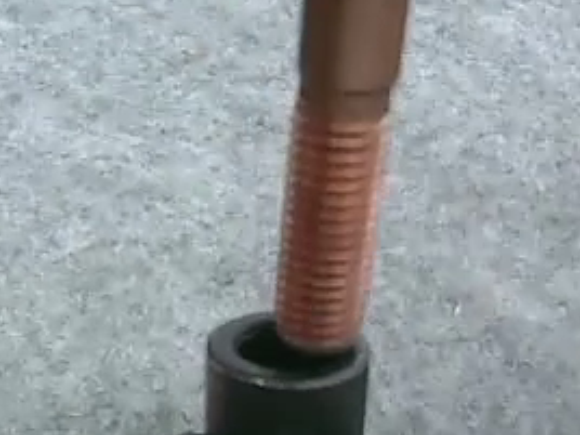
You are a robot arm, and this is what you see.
What is the distance between the camera and the black sleeve seen at (286,423)? 4.3 inches.
Is the distance from the camera to pixel (317,178) smaller than the distance from the camera to pixel (130,314)? Yes.
Report the point-to-point distance between pixel (130,314) and the black sleeve seen at (286,423). 7.1 inches.
Depth estimate for pixel (247,252), please. 11.7 inches.
